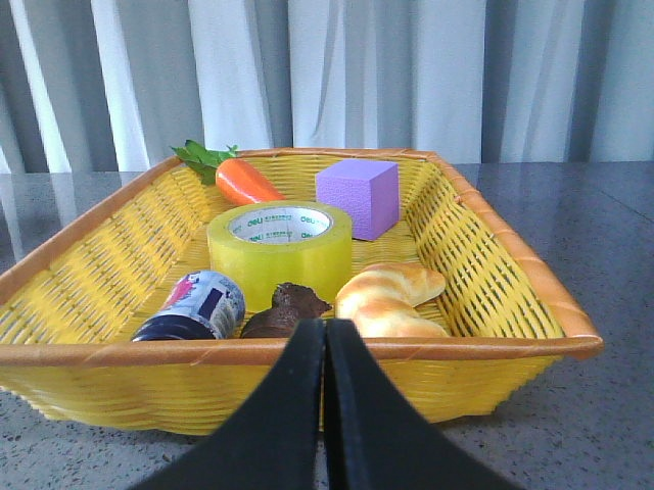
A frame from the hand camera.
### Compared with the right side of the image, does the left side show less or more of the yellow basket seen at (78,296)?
More

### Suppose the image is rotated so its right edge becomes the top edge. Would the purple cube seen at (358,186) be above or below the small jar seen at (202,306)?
Above

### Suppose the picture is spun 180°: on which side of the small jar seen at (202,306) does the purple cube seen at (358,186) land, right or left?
Left

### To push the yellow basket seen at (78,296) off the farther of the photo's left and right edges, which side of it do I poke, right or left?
Left

